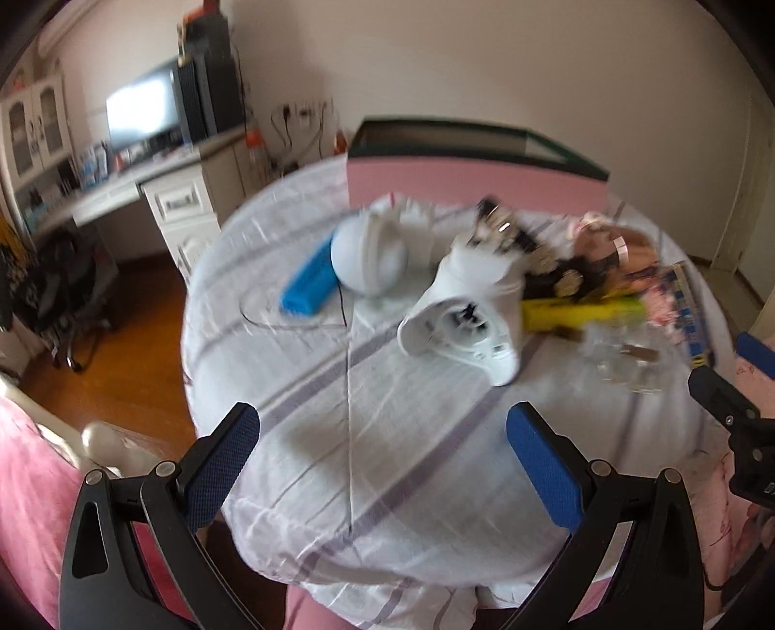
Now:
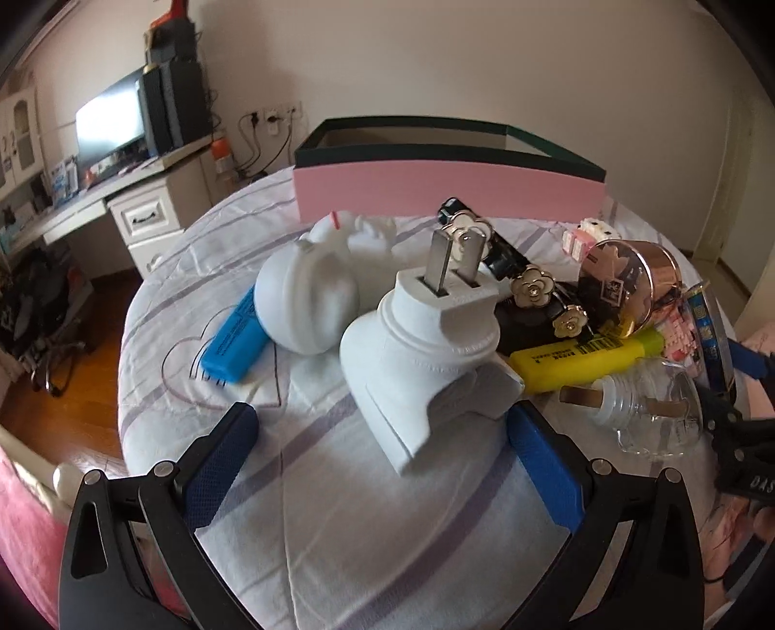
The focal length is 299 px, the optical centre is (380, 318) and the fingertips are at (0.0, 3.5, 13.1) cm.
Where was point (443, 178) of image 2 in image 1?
[473, 175]
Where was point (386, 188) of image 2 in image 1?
[423, 181]
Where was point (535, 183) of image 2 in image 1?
[550, 182]
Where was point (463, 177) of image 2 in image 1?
[490, 175]
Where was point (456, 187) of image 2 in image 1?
[485, 183]
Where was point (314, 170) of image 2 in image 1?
[363, 162]
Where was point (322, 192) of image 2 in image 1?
[369, 181]
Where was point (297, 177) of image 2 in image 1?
[348, 167]
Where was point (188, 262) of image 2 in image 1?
[252, 230]
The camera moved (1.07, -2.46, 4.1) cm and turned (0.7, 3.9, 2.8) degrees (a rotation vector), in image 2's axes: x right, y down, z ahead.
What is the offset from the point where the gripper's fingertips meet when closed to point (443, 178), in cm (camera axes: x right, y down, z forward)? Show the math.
In image 1: (473, 175)
Lens distortion: too large to triangulate
Depth by eye ≈ 20.9 cm
Right of the camera ≈ 4.9 cm
Down from the camera ≈ -10.8 cm
From the fingertips = (right, down, depth) - fingertips = (4.9, -10.8, 20.9) - (0.0, 3.5, 13.1) = (4.9, -14.3, 7.8) cm
If I closed now, would that point be between the fingertips? no
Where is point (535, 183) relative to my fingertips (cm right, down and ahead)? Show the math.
In image 1: (550, 182)
Lens distortion: too large to triangulate
Depth by eye ≈ 20.9 cm
Right of the camera ≈ 13.1 cm
Down from the camera ≈ -11.4 cm
From the fingertips = (right, down, depth) - fingertips = (13.1, -11.4, 20.9) - (0.0, 3.5, 13.1) = (13.1, -14.9, 7.8) cm
If I closed now, would that point be between the fingertips? no
